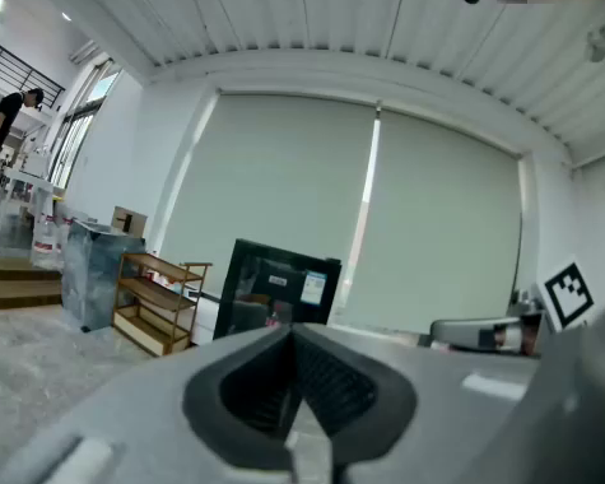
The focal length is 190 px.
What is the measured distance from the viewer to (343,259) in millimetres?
1509

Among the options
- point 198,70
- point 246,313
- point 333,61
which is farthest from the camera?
point 198,70

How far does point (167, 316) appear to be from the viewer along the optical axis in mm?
1386

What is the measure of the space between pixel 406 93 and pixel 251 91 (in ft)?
5.030

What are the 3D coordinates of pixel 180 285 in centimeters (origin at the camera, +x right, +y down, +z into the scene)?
(-107.6, 40.6, 149.4)

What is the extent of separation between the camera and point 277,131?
1612 millimetres

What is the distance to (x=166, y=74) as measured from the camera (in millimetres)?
1501

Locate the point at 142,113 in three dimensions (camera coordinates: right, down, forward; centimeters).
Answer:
(-189.3, -153.1, 155.4)

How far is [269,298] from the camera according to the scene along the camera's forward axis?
0.651m

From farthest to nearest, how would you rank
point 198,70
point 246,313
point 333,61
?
point 198,70
point 333,61
point 246,313

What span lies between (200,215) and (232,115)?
3.608 feet

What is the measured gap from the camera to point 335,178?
1.548m

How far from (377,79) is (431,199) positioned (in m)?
1.148

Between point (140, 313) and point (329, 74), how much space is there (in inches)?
110.67

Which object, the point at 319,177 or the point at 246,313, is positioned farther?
the point at 319,177

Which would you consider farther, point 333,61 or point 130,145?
point 130,145

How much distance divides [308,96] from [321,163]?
0.767 meters

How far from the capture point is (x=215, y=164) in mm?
1634

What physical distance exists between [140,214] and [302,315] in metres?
1.743

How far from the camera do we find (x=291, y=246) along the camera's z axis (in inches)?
60.85

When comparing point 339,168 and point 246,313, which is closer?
point 246,313

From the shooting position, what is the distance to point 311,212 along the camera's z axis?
1.548m

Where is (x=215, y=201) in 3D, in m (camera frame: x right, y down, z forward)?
(-0.783, -0.363, 1.610)
